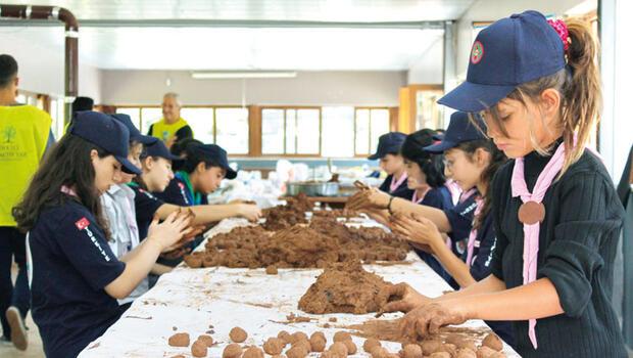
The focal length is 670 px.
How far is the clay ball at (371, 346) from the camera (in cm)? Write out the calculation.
Edges: (364, 350), (379, 341)
True size ≈ 4.1 cm
Size in pixels = √((379 - 364)² + (350 - 341)²) = 17 px
Distance from the camera = focal length · true size / size in pixels = 670 · 4.1 / 17 = 161.6 cm
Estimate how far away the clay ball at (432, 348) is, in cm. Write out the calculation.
Edges: (420, 344), (441, 344)
True size ≈ 4.8 cm
Size in pixels = 441 - 420 = 21 px
Distance from the camera = focal length · true size / size in pixels = 670 · 4.8 / 21 = 153.1 cm
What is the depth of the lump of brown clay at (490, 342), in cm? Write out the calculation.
Edges: (481, 340), (503, 345)
True size ≈ 5.1 cm
Size in pixels = √((503 - 481)² + (345 - 340)²) = 23 px
Distance from the camera = focal length · true size / size in pixels = 670 · 5.1 / 23 = 148.6 cm
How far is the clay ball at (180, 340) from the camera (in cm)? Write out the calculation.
Edges: (168, 339), (190, 339)
True size ≈ 5.2 cm
Size in pixels = 190 - 168 = 22 px
Distance from the camera = focal length · true size / size in pixels = 670 · 5.2 / 22 = 158.4 cm
